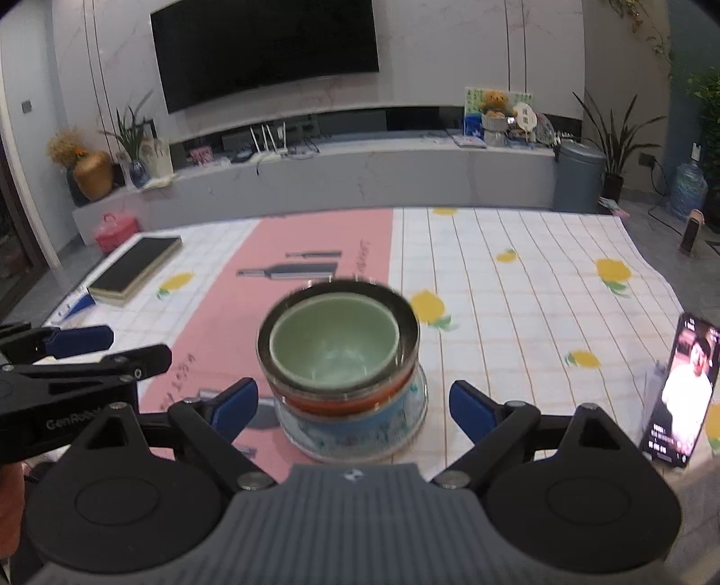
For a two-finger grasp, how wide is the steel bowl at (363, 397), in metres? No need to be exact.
0.12m.

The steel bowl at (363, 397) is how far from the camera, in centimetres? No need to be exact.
22cm.

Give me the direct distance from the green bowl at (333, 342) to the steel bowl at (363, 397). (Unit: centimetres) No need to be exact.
8cm.

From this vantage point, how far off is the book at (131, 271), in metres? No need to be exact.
0.59m.

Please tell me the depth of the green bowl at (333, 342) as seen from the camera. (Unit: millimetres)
288mm.

